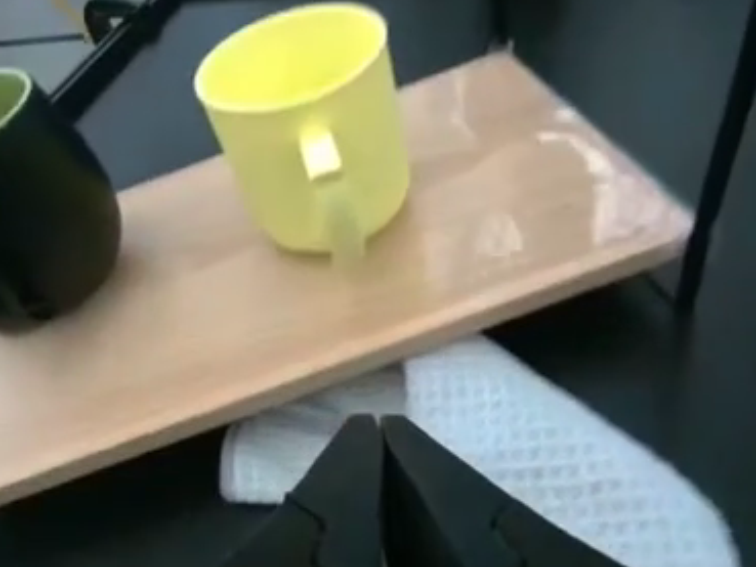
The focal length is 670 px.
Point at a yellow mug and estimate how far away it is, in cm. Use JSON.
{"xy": [294, 78], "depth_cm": 31.4}
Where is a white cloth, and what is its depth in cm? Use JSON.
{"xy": [525, 432], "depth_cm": 26.4}
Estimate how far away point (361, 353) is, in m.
0.289
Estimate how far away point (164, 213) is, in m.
0.394
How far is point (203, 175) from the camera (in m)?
0.412
